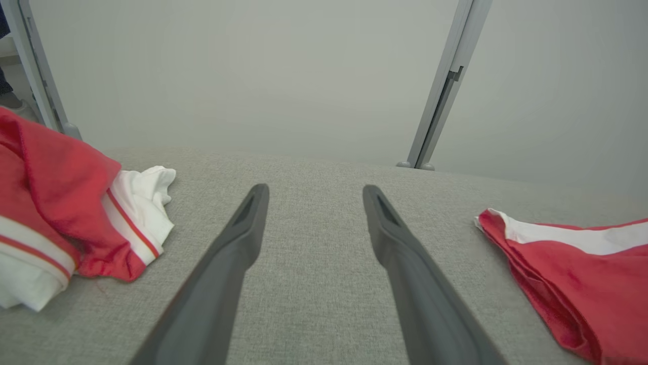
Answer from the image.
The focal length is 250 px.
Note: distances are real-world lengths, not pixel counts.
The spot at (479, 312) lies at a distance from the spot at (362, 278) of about 9 cm.
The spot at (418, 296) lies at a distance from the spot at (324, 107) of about 60 cm.
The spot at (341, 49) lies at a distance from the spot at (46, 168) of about 54 cm.
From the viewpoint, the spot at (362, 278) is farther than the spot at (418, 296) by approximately 14 cm.
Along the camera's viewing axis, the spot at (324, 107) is 63 cm out.
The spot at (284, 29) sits 54 cm from the camera.
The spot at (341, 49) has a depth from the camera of 56 cm.
